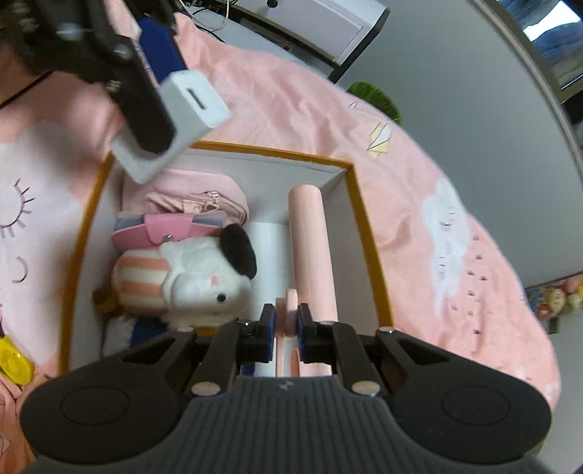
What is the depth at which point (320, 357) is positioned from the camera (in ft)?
0.322

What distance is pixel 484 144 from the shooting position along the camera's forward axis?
1.010 m

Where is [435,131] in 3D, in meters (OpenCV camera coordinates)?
(0.731, -0.559, 1.115)

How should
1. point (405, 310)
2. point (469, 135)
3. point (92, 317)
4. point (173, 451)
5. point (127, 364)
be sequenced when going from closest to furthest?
point (173, 451) → point (127, 364) → point (92, 317) → point (405, 310) → point (469, 135)

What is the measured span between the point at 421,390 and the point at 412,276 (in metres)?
0.312

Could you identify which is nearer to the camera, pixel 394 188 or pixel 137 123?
pixel 137 123

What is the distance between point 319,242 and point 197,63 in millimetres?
296

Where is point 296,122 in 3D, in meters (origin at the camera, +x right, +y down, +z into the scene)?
(0.012, -0.150, 0.308)

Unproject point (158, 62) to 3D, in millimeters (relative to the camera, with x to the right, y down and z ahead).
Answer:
(-68, -97, 109)

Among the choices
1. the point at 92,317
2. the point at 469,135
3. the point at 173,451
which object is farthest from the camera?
the point at 469,135

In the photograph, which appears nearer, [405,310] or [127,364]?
[127,364]

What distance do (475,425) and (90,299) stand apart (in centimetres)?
21.8

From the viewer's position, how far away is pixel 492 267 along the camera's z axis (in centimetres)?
47.1

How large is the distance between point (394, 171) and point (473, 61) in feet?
3.242

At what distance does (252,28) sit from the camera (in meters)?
0.541

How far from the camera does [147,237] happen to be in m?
0.205

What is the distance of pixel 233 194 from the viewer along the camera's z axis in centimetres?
24.4

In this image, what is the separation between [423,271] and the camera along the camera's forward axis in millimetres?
337

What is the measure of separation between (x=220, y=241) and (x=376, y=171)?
0.224m

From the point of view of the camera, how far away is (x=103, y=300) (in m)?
0.165

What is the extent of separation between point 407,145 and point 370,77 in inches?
36.74

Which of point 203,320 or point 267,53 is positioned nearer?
point 203,320

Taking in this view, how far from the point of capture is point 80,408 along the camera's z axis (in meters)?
0.039
